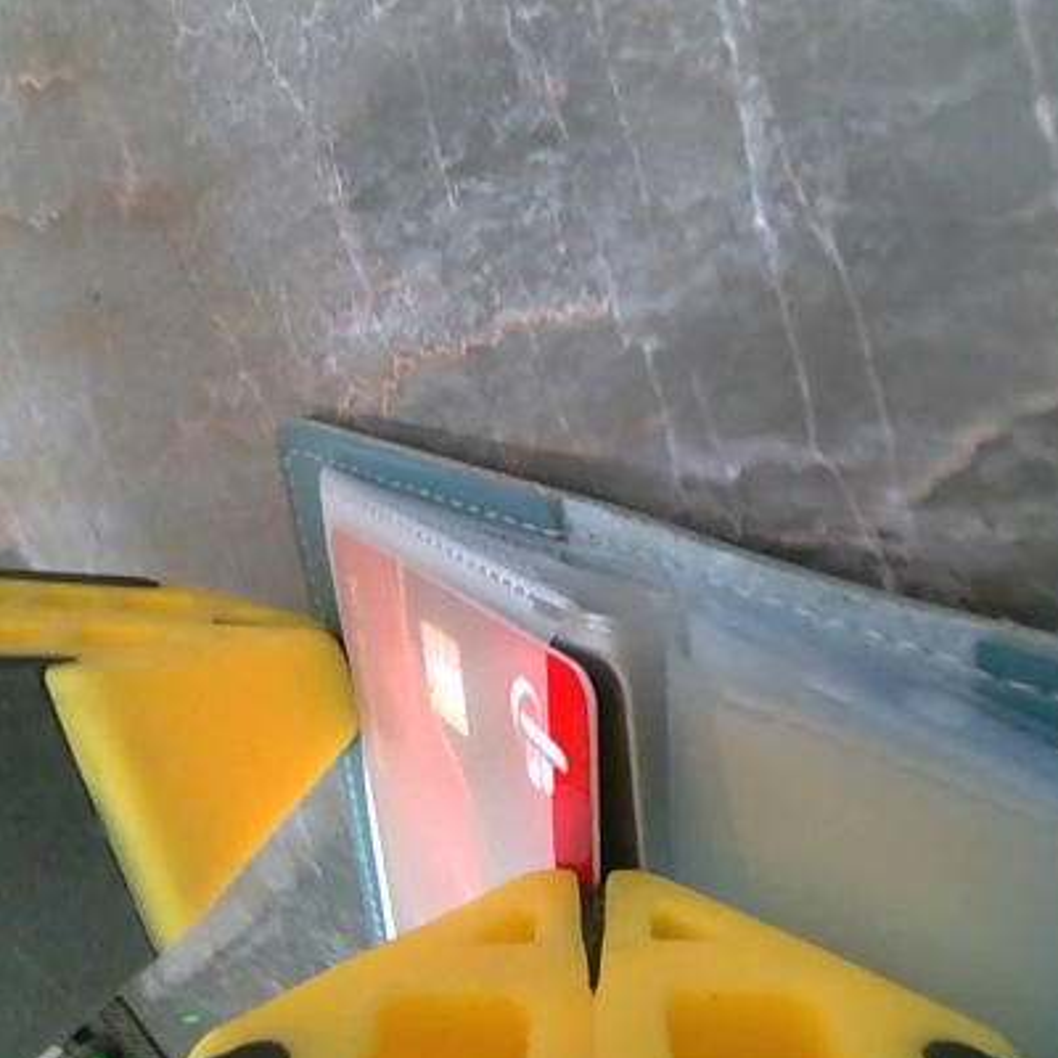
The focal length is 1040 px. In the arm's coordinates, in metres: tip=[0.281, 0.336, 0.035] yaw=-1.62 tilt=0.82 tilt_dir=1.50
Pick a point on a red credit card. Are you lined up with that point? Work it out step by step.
Red credit card: at (474, 710)
Going straight down, the gripper lands at: (660, 885)
Gap right in the picture ≈ -0.026 m
Gap up in the picture ≈ 0.008 m
Picture right, in the arm's axes = (cos(yaw), sin(yaw)) = (cos(-1.62), sin(-1.62)) = (-0.049, -0.999)
Picture up, in the arm's axes = (-sin(yaw), cos(yaw)) = (0.999, -0.049)
Move = gap right × picture right + gap up × picture up = -0.026 × (-0.049, -0.999) + 0.008 × (0.999, -0.049) = (0.009, 0.026) m
New position = tip + move = (0.281, 0.336) + (0.009, 0.026) = (0.290, 0.362) m
Distance to move = √(0.009² + 0.026²) = 0.028 m
Lined up (within 0.02 m)? 0.028 ≥ 0.02, so no
